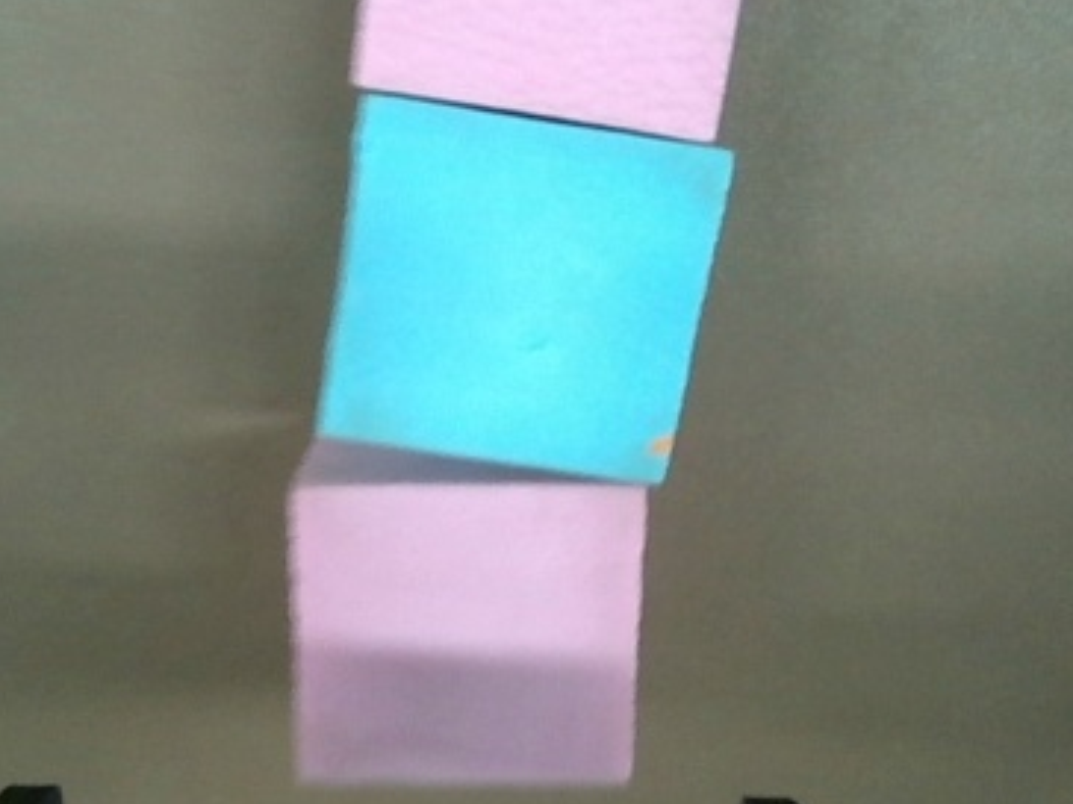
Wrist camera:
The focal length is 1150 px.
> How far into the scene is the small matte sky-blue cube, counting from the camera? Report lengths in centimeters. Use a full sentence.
The z-distance from the camera to the small matte sky-blue cube is 18.9 cm.
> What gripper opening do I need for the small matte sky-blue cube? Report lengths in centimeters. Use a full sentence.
The true width of the small matte sky-blue cube is 6.0 cm.
